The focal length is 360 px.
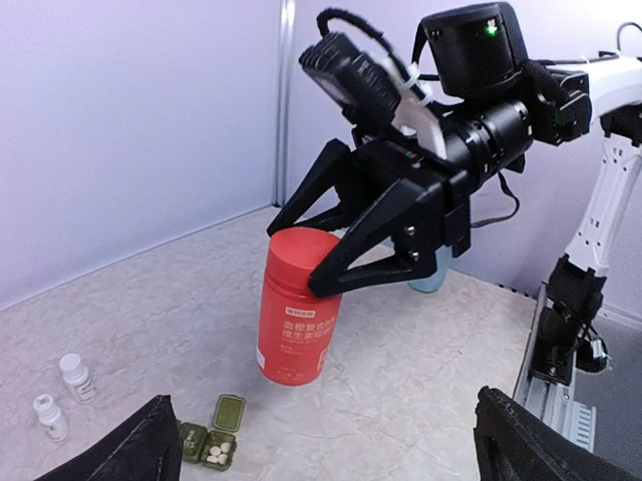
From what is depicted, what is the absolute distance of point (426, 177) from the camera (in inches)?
7.31

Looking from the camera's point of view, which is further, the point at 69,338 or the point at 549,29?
the point at 549,29

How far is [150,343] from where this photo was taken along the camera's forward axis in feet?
1.47

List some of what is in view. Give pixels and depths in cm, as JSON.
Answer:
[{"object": "containers", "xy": [212, 443], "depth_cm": 30.5}, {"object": "table", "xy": [401, 366], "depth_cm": 44.7}]

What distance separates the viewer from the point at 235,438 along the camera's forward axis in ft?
1.02

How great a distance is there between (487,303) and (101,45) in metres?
0.85

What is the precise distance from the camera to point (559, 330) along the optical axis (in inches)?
17.45

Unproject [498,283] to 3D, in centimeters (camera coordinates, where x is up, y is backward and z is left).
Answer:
(-9.4, -72.5, -39.4)

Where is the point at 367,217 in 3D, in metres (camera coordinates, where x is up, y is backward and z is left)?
(0.012, -0.186, -0.024)

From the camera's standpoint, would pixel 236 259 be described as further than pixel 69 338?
Yes

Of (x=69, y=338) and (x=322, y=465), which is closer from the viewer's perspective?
(x=322, y=465)

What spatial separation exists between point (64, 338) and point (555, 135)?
0.64m

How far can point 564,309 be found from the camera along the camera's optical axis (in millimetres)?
429

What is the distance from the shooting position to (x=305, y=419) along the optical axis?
1.188 feet

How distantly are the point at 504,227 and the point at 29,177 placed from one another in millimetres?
928

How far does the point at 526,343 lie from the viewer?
490 millimetres

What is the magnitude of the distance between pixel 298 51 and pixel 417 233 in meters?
0.84

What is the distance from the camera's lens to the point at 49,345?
40.0 cm
